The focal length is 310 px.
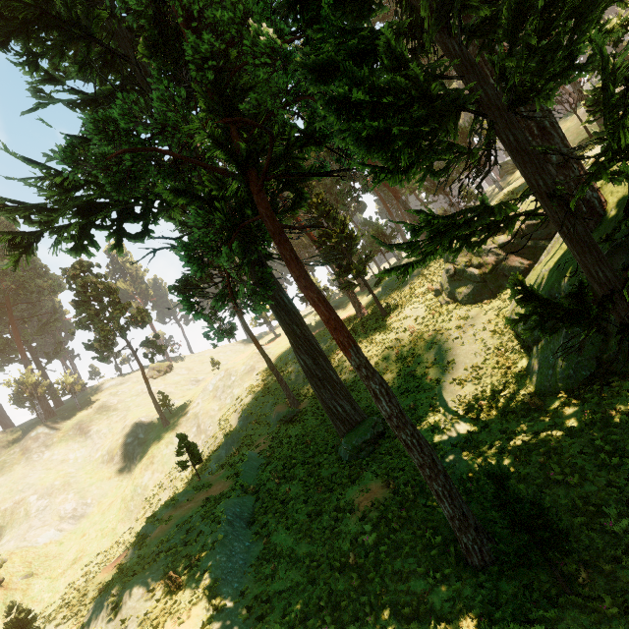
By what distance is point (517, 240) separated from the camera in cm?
2000

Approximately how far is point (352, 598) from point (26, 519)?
42793mm

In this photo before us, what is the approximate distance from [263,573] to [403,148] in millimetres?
16454

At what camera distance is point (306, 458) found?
1936 cm

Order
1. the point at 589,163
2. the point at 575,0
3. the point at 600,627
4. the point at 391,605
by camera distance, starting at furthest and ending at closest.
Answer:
1. the point at 589,163
2. the point at 391,605
3. the point at 600,627
4. the point at 575,0

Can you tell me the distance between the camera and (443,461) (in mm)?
13555

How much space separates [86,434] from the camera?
47.3 meters

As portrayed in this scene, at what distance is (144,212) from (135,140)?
889 centimetres

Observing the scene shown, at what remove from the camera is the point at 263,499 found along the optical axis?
17.7 m

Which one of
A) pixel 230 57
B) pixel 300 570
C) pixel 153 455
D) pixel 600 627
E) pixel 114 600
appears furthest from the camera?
pixel 153 455

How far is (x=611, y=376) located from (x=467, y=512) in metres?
7.52

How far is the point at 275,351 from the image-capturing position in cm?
4506

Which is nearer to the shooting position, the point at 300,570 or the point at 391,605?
the point at 391,605

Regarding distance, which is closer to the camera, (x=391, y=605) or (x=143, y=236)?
(x=391, y=605)

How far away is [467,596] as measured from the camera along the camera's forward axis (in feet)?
29.3

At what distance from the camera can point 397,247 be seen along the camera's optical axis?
366 inches

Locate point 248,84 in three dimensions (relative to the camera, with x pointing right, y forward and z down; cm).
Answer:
(-240, 1139, -835)

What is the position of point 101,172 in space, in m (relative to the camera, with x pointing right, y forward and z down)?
(-8.08, 11.94, -5.39)

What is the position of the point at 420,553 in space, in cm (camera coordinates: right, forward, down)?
(354, 1054, 802)

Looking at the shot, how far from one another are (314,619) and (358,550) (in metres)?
2.49

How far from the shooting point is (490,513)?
1074 centimetres

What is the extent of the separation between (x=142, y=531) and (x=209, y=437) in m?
15.8

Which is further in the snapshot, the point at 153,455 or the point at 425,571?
the point at 153,455
